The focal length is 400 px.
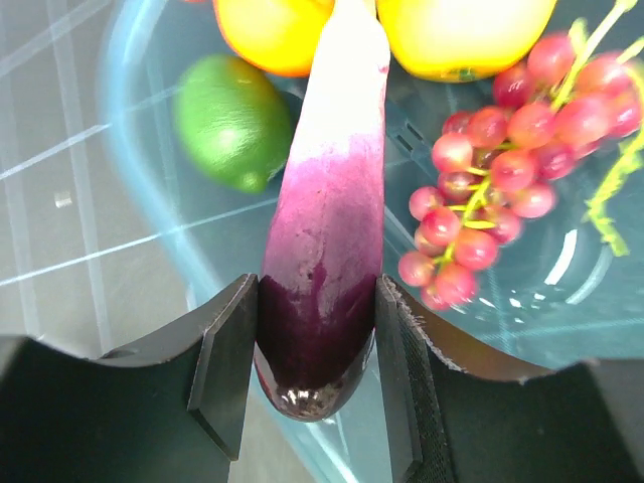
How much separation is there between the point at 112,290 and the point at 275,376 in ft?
0.879

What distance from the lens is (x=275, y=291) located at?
0.424 feet

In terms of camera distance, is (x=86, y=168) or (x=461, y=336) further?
(x=86, y=168)

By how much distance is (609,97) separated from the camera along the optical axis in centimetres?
15.5

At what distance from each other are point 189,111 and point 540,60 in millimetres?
181

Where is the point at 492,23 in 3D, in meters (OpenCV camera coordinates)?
(0.070, -0.090, 0.162)

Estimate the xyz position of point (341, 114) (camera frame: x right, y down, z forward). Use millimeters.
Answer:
(6, -45, 141)

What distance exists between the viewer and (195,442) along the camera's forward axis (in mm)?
75

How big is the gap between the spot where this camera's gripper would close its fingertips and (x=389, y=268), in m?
0.097

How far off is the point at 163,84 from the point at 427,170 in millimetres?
224

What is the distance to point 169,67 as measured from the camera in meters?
0.311

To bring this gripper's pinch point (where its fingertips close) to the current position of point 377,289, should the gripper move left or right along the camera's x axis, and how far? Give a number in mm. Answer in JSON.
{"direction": "right", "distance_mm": 21}

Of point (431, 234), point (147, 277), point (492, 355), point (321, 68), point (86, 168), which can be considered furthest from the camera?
point (86, 168)

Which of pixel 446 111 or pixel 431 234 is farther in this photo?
pixel 446 111

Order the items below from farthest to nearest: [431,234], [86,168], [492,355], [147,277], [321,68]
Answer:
[86,168] → [147,277] → [431,234] → [321,68] → [492,355]

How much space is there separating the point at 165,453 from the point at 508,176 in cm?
16.3

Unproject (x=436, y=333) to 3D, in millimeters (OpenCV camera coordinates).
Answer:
(26, 21, 91)

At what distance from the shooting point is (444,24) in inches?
6.53

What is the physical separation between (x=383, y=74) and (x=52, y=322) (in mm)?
382

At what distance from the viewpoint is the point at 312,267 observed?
0.125m

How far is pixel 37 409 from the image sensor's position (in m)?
0.038

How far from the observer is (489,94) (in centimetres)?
21.1

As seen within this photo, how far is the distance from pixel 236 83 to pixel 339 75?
0.317 feet

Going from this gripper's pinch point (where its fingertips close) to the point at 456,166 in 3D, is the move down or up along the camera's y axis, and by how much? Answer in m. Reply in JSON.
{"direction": "up", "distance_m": 0.053}

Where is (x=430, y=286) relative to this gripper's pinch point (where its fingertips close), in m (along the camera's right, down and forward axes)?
(0.058, 0.006, 0.055)

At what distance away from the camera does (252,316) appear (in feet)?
0.413

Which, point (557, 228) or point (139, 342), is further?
point (557, 228)
